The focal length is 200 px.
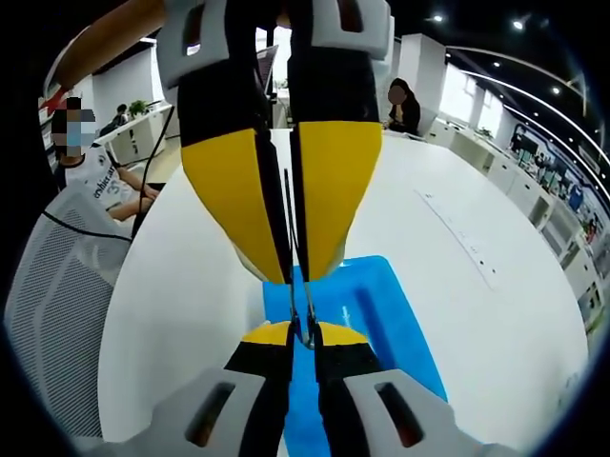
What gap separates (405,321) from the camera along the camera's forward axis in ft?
0.488

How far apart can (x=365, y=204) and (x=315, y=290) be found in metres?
0.209

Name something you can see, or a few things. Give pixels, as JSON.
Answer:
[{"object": "tweezers", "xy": [291, 229]}]

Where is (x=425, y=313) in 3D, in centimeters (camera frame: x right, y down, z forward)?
(14.3, 9.7, 19.8)

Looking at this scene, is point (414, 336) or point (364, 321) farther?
point (364, 321)

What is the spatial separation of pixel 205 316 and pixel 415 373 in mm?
212

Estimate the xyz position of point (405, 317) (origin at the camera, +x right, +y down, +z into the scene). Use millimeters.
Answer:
(86, 74, 150)

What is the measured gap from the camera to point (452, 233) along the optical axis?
1.009ft

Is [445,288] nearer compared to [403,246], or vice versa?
[445,288]

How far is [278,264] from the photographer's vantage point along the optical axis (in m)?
0.060

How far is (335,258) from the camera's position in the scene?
61 mm

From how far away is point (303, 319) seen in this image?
0.622ft

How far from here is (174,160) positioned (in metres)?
2.258

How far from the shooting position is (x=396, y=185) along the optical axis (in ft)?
1.365

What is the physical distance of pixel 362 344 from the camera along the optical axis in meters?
0.079

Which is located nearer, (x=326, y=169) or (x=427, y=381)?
(x=326, y=169)

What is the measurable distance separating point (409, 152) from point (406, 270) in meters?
0.559

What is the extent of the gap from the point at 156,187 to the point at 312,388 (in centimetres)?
100.4
